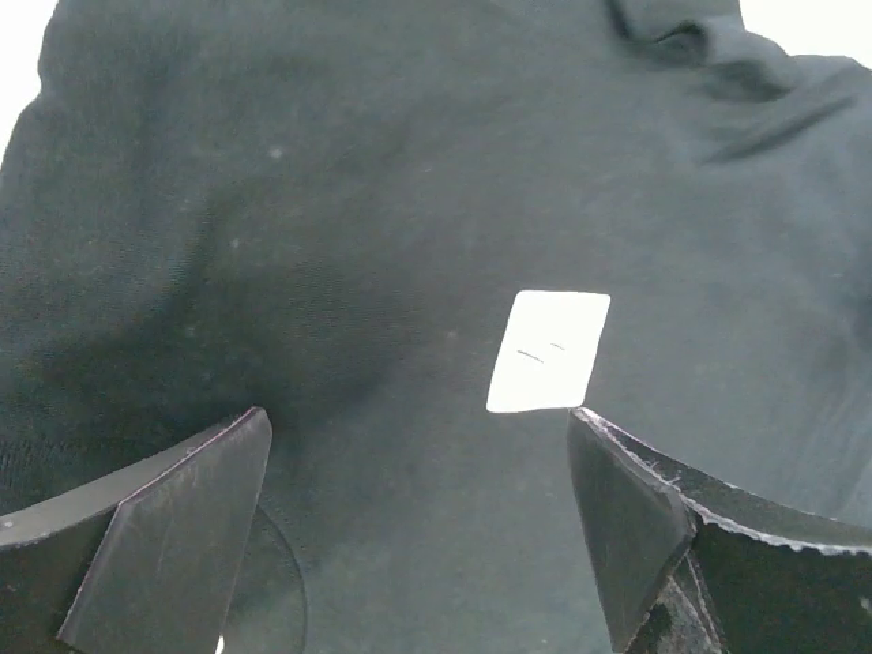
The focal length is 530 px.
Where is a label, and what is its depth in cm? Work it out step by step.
Pixel: (547, 357)
Edge pixels: (532, 410), (563, 291)
Apparent span = sqrt((563 - 532)**2 + (410 - 291)**2) = 123 px
Actual span ~ 5.0 cm
Distance = focal length * actual span / apparent span = 530 * 5.0 / 123 = 21.5 cm
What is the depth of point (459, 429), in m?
0.20
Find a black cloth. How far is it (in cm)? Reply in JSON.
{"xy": [279, 205], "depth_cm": 14.1}
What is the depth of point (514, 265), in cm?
18.9
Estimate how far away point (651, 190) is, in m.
0.21
